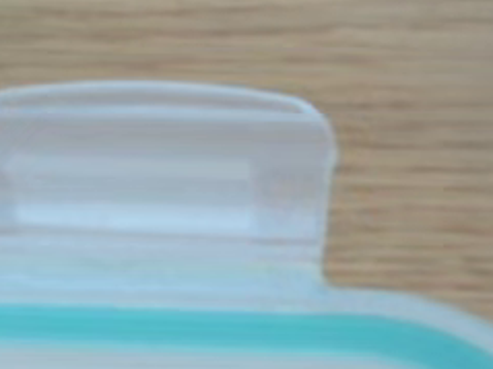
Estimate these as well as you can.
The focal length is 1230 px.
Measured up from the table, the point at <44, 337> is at 0 millimeters.
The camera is 197 millimeters above the table.
